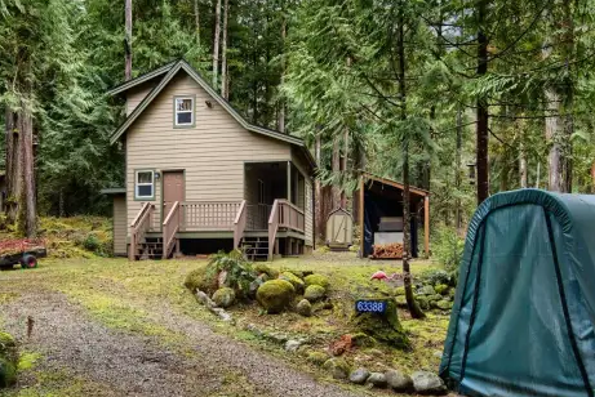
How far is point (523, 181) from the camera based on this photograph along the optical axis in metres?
23.4

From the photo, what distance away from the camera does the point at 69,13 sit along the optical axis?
21513mm

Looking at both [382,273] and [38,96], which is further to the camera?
[38,96]

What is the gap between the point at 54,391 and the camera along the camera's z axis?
170 inches

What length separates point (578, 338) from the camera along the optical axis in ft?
16.0

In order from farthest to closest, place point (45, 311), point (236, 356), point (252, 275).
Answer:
point (252, 275), point (45, 311), point (236, 356)

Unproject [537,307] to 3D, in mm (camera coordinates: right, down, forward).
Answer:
(2397, 1099, 5323)

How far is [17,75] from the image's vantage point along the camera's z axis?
17993mm

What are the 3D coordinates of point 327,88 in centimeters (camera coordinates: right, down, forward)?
(47, -179, 850)

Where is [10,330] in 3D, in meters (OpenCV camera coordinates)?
(-3.66, 1.69, 6.25)

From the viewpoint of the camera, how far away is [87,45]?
95.5 ft

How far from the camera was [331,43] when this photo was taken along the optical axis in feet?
28.6

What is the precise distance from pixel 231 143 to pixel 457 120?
14353mm

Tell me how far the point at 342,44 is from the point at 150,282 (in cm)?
621

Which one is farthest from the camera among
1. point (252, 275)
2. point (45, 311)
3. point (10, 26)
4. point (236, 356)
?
point (10, 26)

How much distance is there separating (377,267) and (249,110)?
22.9m

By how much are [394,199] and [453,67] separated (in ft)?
32.5

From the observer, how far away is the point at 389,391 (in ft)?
18.3

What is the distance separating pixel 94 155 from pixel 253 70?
11.4 meters

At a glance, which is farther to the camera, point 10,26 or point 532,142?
point 10,26

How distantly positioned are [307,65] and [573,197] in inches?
213

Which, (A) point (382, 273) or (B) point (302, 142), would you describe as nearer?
(A) point (382, 273)

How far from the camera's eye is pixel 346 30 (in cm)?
855
